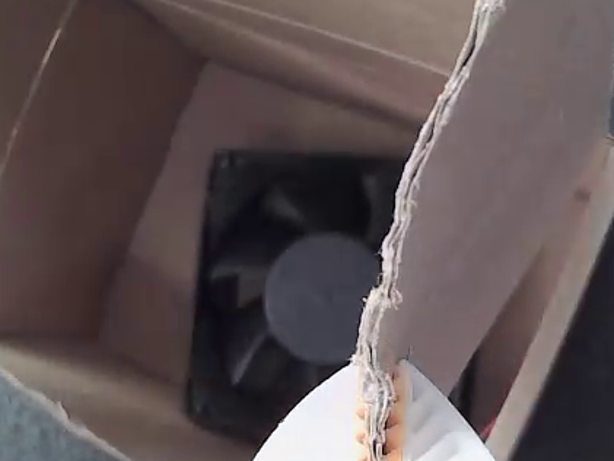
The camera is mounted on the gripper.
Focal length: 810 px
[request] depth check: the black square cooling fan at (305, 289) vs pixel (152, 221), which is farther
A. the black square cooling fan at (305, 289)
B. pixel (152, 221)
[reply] B
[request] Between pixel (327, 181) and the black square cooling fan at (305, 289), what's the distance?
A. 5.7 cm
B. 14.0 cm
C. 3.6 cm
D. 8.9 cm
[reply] C
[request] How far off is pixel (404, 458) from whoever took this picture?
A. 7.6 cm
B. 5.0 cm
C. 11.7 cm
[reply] C
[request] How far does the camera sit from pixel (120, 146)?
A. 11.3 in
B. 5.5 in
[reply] A
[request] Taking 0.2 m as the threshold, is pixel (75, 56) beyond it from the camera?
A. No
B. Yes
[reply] B
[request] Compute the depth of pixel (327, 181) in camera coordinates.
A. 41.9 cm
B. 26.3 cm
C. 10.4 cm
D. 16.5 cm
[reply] B
